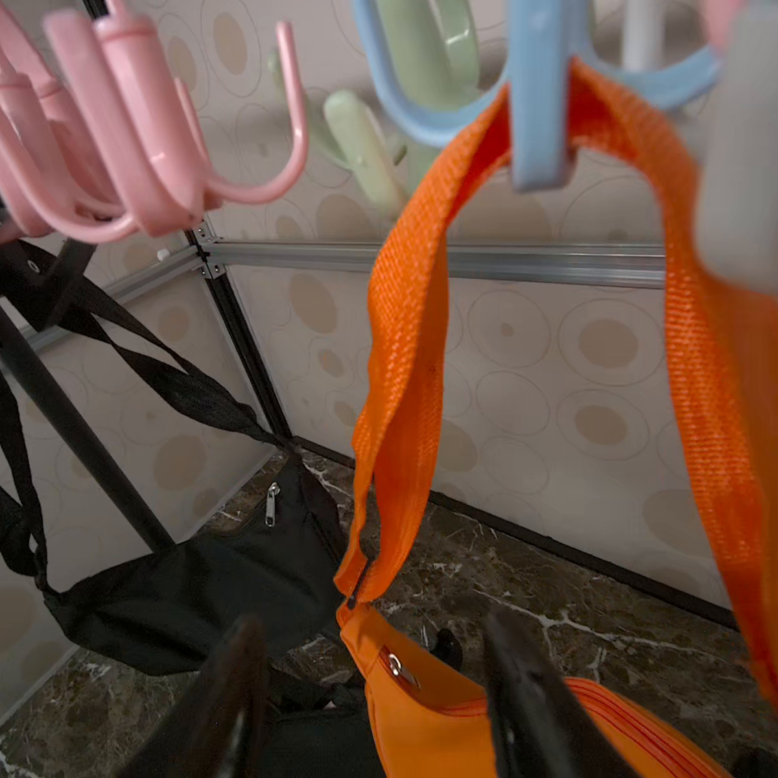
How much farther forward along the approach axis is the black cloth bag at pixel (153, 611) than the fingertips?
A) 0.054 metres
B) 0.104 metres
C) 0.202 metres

C

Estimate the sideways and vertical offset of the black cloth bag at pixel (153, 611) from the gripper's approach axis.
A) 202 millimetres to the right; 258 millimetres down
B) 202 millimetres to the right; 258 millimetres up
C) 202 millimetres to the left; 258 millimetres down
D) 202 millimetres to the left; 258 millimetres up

C

